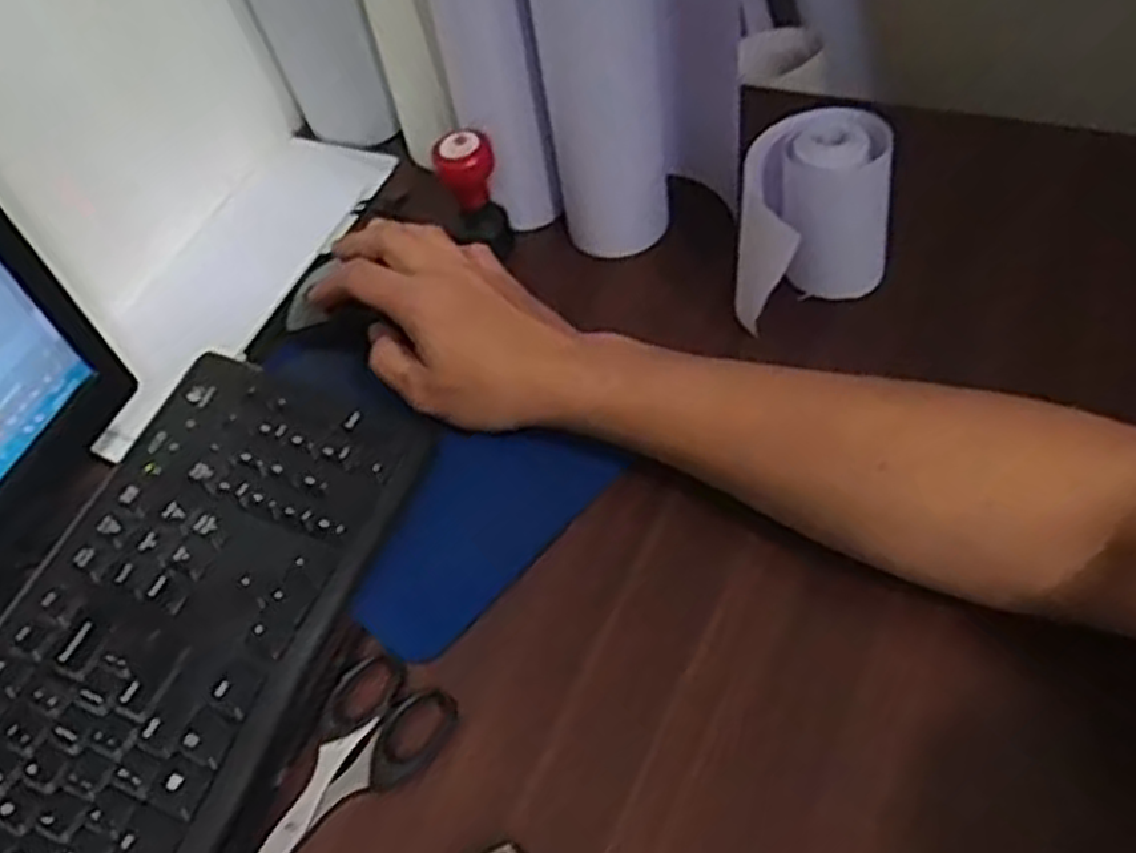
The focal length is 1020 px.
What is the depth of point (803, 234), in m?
0.488
